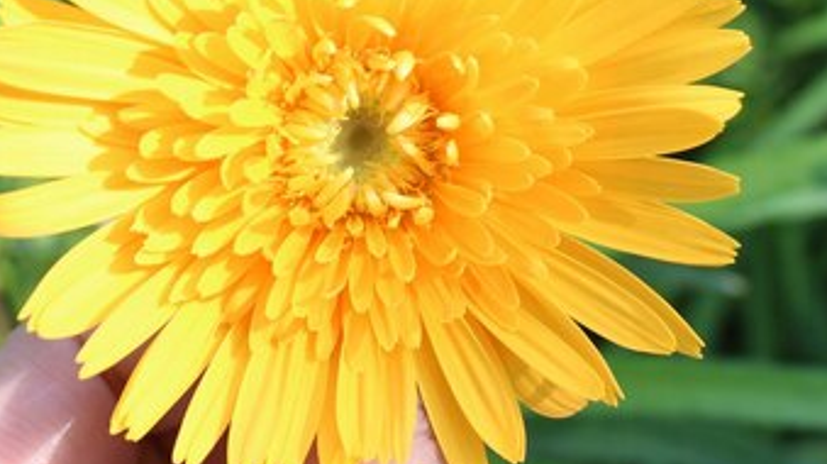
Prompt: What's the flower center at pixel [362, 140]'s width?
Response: 1.8 cm

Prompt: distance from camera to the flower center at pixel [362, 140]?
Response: 23.3 cm

